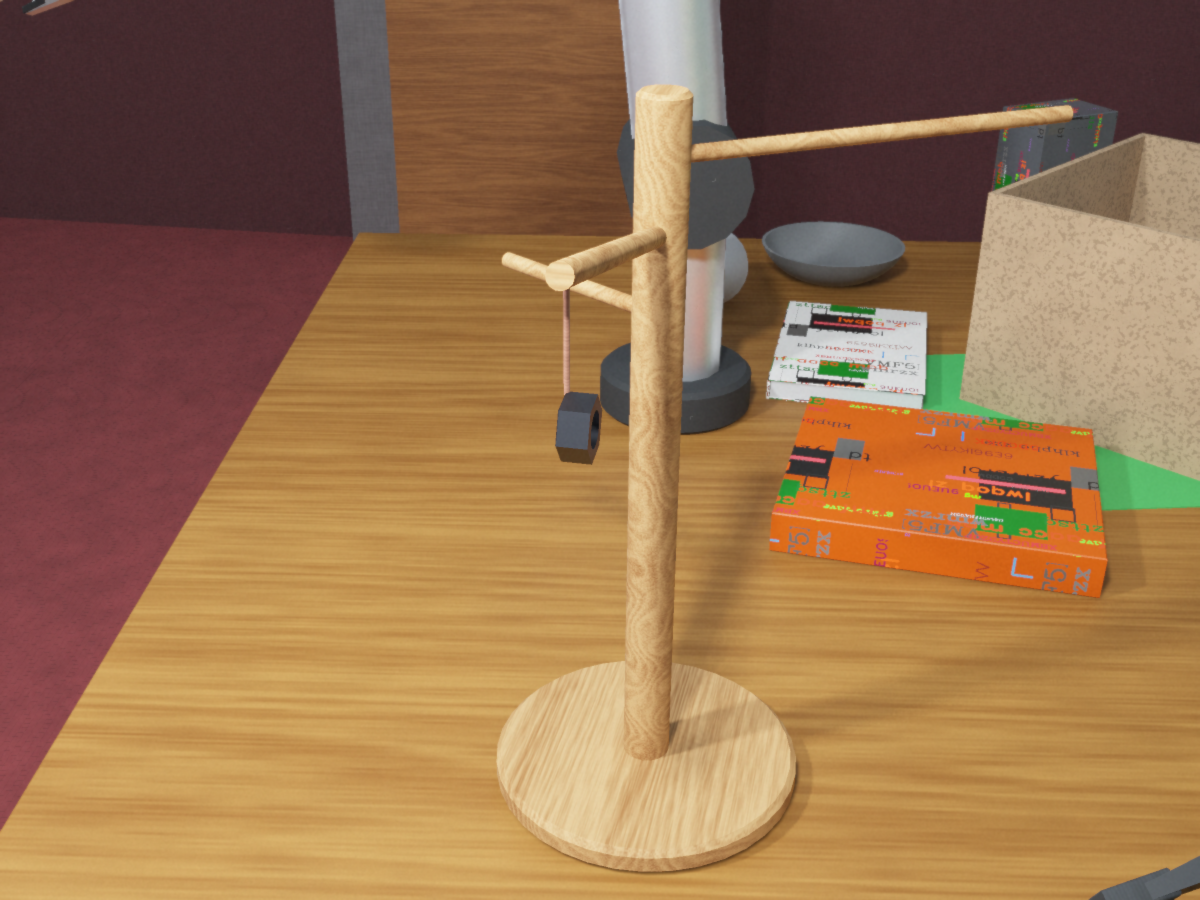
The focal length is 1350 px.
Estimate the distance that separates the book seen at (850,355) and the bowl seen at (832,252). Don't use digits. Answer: twenty-nine centimetres
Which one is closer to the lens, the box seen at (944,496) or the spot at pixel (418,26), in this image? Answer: the box seen at (944,496)
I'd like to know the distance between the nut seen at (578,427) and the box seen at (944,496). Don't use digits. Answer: fifty-three centimetres
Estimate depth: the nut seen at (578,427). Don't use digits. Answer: forty-one centimetres
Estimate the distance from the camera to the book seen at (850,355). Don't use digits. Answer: one hundred twelve centimetres
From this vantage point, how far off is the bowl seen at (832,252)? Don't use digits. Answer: one hundred thirty-eight centimetres
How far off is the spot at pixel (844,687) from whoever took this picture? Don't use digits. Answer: seventy-five centimetres
